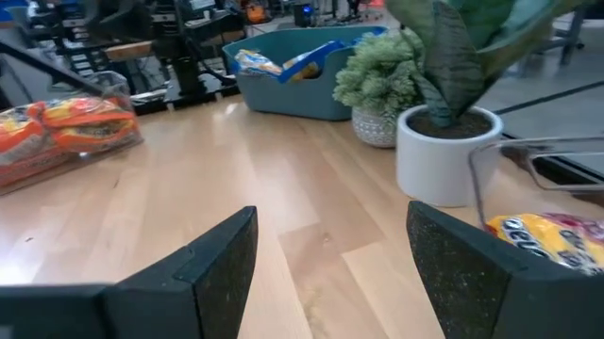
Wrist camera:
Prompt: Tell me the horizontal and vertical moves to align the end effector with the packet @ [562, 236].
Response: Go 0.144 m to the right and 0.044 m down.

